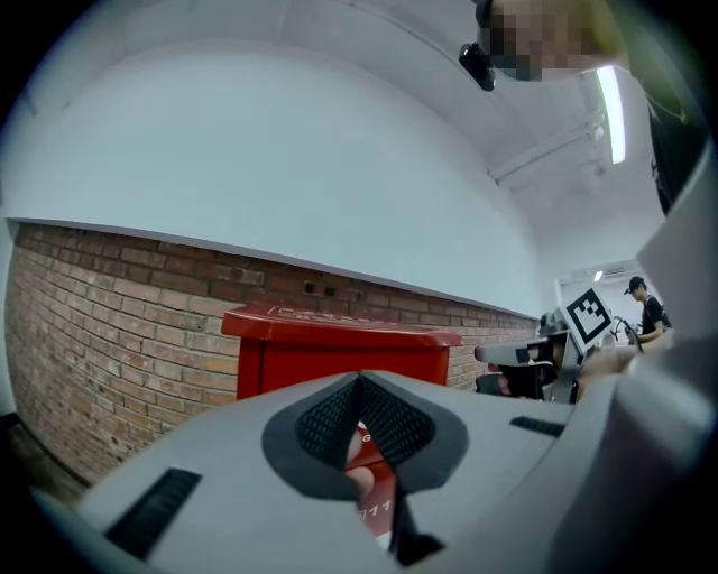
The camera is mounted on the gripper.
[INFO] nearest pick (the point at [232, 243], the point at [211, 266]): The point at [232, 243].
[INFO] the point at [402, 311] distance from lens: 73 cm.
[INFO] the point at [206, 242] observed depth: 35 cm.
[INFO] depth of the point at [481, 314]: 103 cm.
